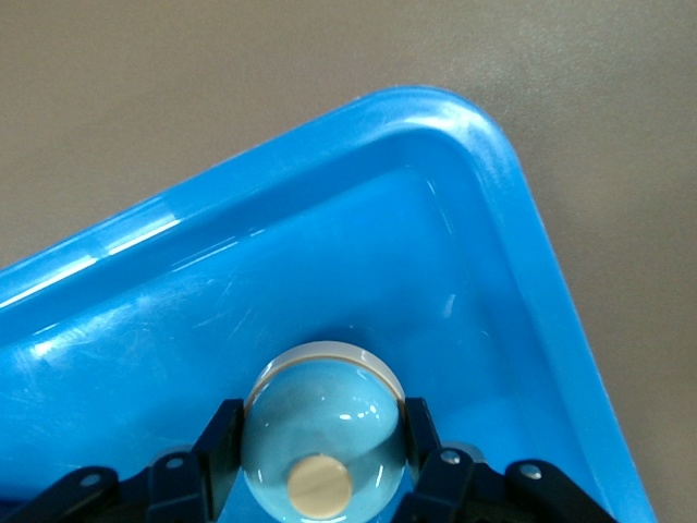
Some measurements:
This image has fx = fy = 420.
| the bell at 323,420 observed depth (mm) | 131 |
| the spot at pixel 346,475 camera distance (mm) | 125 |
| farther from viewpoint the spot at pixel 647,247 vs the spot at pixel 303,420 | spot at pixel 647,247 |
| range to the spot at pixel 220,399 (mm) | 182 |
